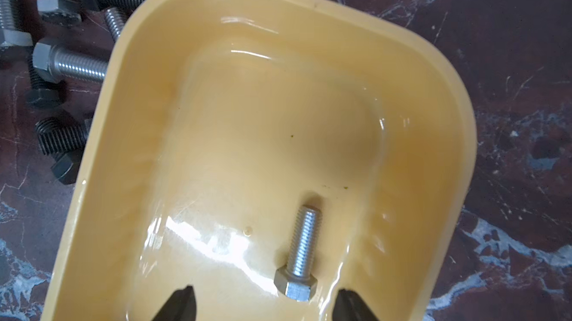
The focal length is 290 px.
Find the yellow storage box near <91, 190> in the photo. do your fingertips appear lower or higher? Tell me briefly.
In the photo, the fingertips appear lower than the yellow storage box near <91, 190>.
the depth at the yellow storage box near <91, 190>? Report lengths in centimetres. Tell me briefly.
The depth is 13.6 cm.
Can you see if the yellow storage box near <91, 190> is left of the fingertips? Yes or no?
yes
